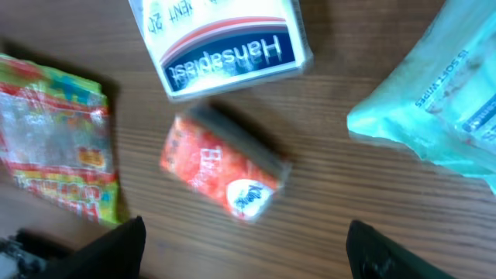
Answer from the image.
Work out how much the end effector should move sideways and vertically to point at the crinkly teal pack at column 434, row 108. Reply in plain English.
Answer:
6.9 cm right and 4.3 cm up to line up with the crinkly teal pack at column 434, row 108.
